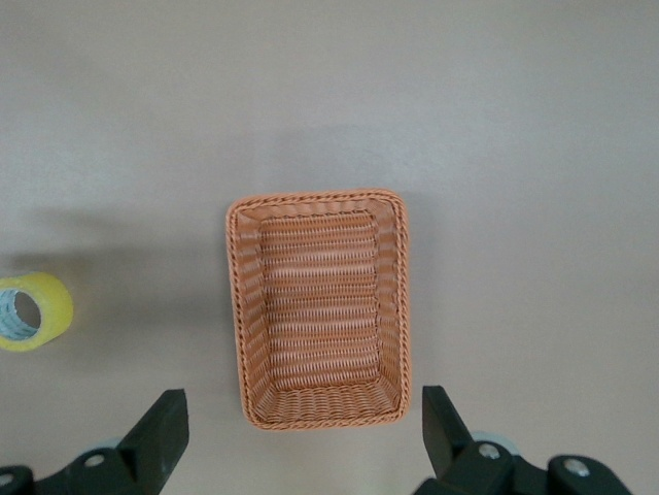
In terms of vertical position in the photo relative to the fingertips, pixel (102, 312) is further up.
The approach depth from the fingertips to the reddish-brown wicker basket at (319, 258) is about 0.44m.
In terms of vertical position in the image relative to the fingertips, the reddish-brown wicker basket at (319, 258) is further up.
